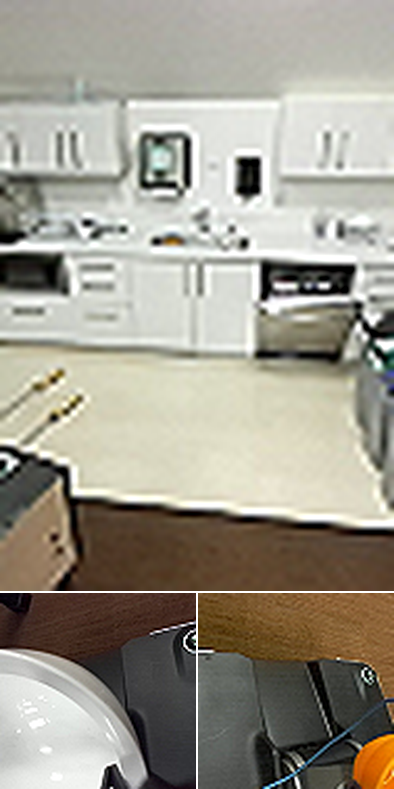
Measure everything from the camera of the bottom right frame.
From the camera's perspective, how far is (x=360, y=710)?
25.16 inches

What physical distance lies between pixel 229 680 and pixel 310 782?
0.266m

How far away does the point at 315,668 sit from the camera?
645 mm

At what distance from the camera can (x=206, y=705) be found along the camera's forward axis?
0.451 m

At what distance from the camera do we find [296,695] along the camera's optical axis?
602 mm

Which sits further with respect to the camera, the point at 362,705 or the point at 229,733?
the point at 362,705

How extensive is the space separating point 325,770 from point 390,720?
1.399ft

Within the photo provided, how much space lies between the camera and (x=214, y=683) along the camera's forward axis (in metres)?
0.473

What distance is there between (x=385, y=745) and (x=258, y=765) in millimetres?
334

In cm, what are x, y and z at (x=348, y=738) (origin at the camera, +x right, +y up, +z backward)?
(13.2, -12.0, -55.8)

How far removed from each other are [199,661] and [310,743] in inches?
12.00

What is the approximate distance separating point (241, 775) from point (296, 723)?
18.5 cm

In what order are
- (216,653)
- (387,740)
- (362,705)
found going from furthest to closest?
1. (362,705)
2. (216,653)
3. (387,740)

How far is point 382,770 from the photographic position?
0.130 metres

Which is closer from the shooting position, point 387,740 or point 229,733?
point 387,740

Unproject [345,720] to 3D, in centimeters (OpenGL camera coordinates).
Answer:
(13.5, -8.1, -59.9)

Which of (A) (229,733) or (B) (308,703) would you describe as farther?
(B) (308,703)

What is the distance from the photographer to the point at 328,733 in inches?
23.09

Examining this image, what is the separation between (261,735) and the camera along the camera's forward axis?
0.463 metres

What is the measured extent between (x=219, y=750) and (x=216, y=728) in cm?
4.2

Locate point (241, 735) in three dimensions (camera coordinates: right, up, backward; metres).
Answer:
(-0.104, -0.087, -0.451)

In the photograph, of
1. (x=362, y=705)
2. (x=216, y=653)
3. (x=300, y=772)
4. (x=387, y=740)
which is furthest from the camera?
(x=362, y=705)

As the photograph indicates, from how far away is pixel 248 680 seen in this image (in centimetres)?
50.6
